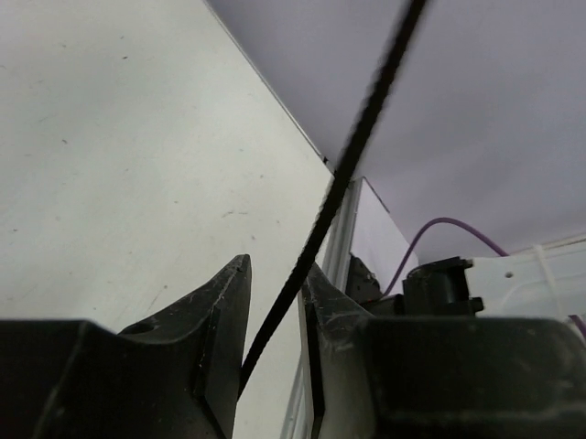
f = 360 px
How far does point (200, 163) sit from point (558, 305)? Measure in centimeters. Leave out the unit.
34.6
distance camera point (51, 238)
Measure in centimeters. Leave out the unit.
21.2
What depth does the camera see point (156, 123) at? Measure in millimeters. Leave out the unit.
310
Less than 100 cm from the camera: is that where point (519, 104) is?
yes
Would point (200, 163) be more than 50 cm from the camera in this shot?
no
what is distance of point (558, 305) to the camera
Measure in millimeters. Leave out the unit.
312
